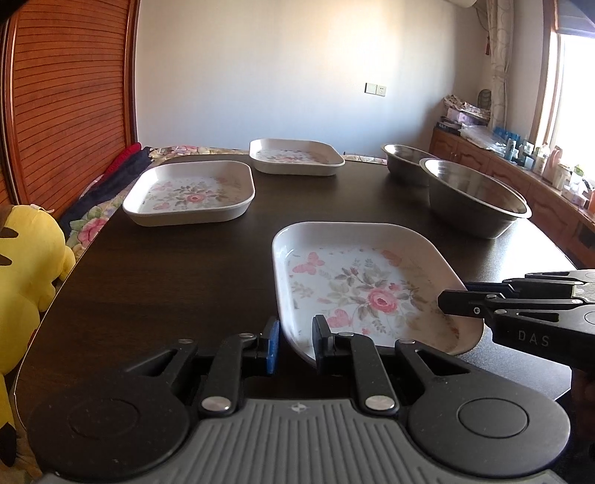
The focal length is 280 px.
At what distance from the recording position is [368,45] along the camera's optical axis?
159.6 cm

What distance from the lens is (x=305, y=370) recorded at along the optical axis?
15.1 centimetres

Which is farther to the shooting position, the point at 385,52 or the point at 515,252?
the point at 385,52

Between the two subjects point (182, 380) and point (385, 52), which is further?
point (385, 52)

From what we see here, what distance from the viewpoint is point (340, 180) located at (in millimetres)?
398

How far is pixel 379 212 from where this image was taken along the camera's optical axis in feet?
1.062

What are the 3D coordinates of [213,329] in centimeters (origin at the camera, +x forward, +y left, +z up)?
(16.7, 5.5, -4.5)

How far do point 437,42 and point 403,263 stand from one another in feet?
8.011

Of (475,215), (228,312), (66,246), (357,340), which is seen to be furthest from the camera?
(66,246)

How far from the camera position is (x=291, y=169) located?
38.4 cm

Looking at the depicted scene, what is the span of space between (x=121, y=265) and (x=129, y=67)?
1.185 m

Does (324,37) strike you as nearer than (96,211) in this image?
No

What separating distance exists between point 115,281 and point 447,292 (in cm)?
25.6

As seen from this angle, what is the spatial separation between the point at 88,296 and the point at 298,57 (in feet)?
6.947

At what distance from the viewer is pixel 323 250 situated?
231 mm

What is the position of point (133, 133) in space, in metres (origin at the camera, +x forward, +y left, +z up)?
(1.014, 0.766, 0.576)

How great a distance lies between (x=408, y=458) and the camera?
0.134 ft

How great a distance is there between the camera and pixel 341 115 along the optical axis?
1.943 metres

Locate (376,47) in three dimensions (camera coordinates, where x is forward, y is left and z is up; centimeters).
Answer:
(160.3, -58.8, 161.9)

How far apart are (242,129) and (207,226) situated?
1.972m

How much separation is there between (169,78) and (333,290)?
88.00 inches

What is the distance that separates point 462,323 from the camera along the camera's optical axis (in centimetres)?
17.7

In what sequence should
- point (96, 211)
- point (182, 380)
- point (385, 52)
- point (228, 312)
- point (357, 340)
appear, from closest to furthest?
point (182, 380) < point (357, 340) < point (228, 312) < point (96, 211) < point (385, 52)
